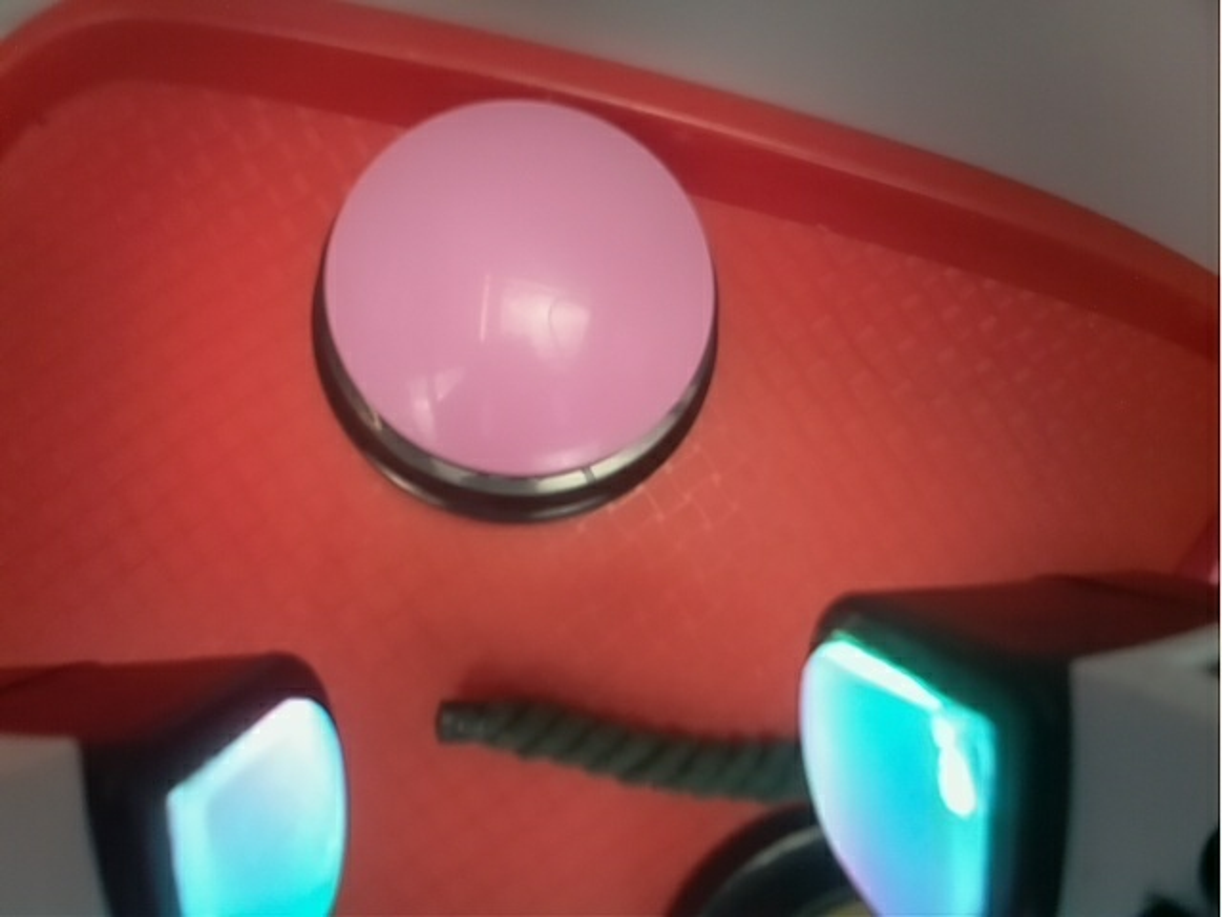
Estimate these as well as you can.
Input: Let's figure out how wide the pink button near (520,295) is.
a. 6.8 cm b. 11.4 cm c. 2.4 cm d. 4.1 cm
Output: a. 6.8 cm
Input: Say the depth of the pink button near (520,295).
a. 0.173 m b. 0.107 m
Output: b. 0.107 m
